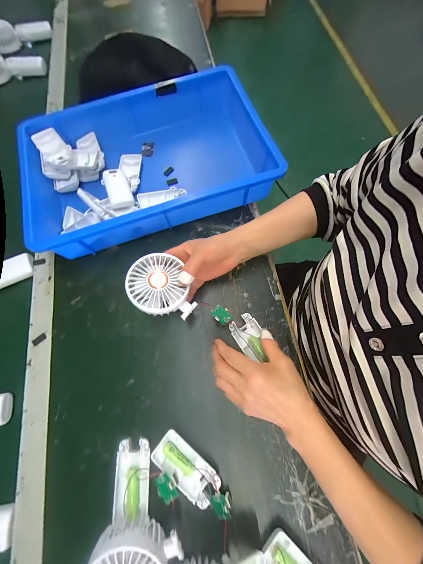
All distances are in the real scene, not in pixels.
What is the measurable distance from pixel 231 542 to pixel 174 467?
0.396 feet

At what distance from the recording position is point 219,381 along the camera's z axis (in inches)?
10.79

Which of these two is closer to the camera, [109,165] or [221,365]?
[221,365]

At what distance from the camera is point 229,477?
0.940 ft

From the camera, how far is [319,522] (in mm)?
266

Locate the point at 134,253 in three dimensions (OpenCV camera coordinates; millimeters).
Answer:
(-145, -55, 391)

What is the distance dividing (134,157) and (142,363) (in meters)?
0.417

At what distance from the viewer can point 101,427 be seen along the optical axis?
0.999ft

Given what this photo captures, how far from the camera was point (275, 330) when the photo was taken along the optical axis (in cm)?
33.8

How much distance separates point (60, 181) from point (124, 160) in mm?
134

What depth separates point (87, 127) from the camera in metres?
0.438

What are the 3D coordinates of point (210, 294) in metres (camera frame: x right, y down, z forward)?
(-0.002, 0.021, 0.356)

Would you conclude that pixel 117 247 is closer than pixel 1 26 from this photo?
Yes

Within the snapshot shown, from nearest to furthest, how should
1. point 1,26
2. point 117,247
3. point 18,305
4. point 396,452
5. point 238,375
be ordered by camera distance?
point 396,452 < point 238,375 < point 117,247 < point 18,305 < point 1,26

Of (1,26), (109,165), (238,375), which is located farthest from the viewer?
(1,26)

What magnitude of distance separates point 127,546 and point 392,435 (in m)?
0.291

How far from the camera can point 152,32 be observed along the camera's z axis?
882 millimetres

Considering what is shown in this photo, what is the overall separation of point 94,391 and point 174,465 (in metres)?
0.159

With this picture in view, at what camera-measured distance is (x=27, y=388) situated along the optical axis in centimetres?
32.3

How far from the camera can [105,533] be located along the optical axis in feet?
0.812

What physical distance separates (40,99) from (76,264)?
793mm

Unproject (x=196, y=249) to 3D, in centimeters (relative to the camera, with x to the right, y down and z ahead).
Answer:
(-2.0, -4.4, 28.7)

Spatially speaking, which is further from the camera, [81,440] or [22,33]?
[22,33]
